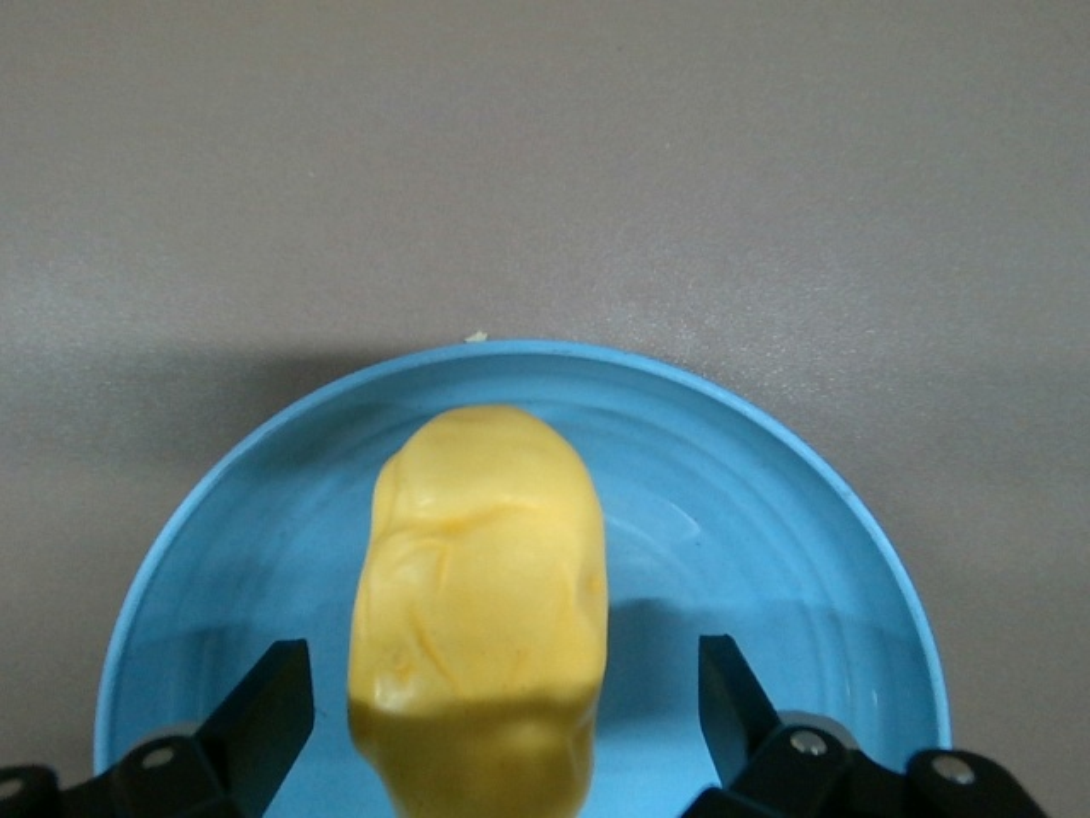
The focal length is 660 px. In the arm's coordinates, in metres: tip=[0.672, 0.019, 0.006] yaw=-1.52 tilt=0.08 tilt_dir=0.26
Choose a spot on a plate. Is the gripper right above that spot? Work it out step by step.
Plate: at (740, 537)
Where the gripper would land: (505, 651)
Gap right in the picture ≈ 0.058 m
Gap up in the picture ≈ 0.027 m
Picture right, in the arm's axes = (cos(yaw), sin(yaw)) = (cos(-1.52), sin(-1.52)) = (0.051, -0.999)
Picture up, in the arm's axes = (-sin(yaw), cos(yaw)) = (0.999, 0.051)
Move = gap right * picture right + gap up * picture up = 0.058 * (0.051, -0.999) + 0.027 * (0.999, 0.051) = (0.030, -0.057) m
Goal = tip + move = (0.672, 0.019) + (0.030, -0.057) = (0.702, -0.038) m
Distance to move = sqrt(0.030^2 + (-0.057)^2) = 0.064 m
Lined up (within 0.02 m)? 0.064 >= 0.02, so no
